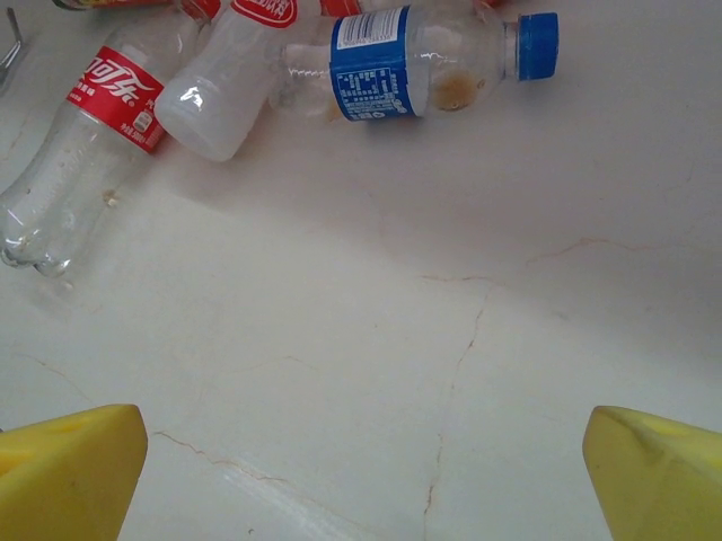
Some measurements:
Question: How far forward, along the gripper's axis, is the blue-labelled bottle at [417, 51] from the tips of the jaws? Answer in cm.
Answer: around 17.7 centimetres

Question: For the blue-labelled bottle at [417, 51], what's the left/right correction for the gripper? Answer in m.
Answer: right by 0.026 metres

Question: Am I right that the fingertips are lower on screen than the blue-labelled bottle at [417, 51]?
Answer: yes

